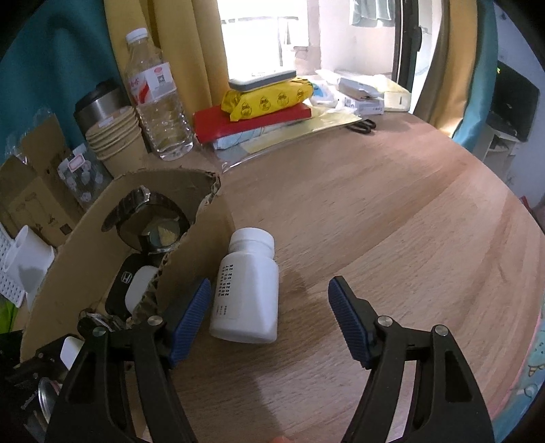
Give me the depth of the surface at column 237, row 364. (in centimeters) approx. 12.2 centimeters
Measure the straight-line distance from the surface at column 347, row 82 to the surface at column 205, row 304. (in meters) approx. 0.388 meters
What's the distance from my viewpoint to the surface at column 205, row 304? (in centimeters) approx. 10.6 centimeters
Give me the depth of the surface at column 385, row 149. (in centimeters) approx. 26.0 centimeters
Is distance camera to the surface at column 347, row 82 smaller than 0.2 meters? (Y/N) N
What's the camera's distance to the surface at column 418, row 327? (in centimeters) approx. 11.8 centimeters
